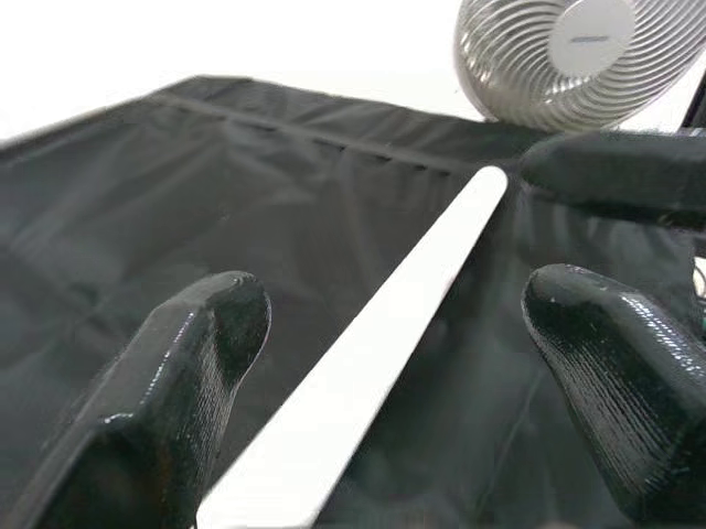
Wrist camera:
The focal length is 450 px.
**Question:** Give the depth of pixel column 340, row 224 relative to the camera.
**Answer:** 317mm

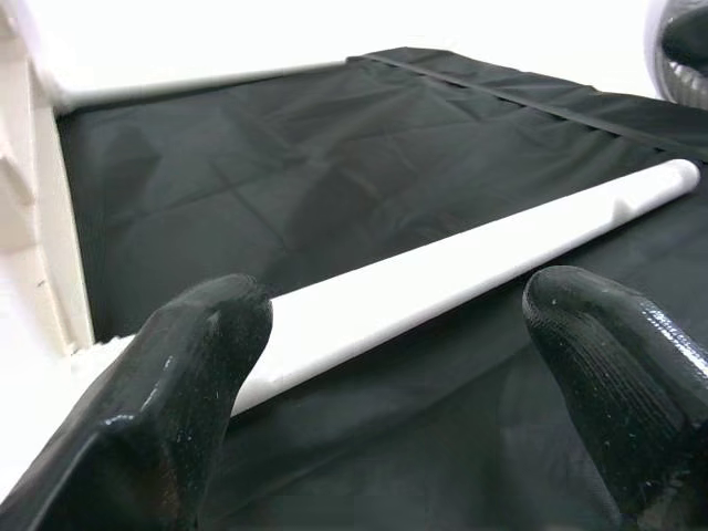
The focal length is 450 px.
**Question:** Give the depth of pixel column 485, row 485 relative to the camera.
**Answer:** 144mm

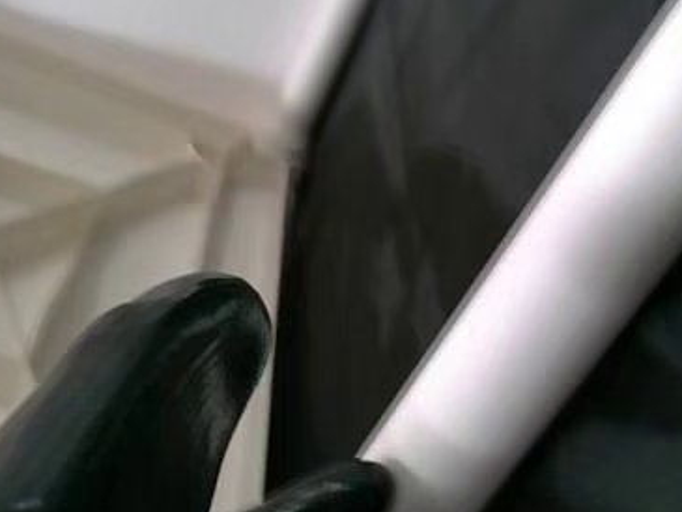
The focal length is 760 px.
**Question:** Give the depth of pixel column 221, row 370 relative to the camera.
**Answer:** 88mm

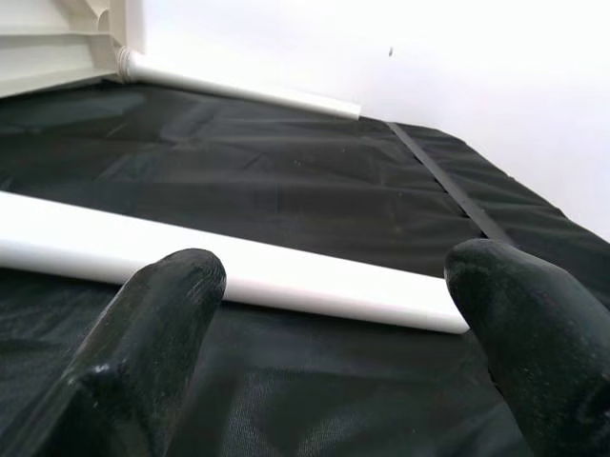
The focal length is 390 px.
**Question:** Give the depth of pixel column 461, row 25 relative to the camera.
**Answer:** 584mm

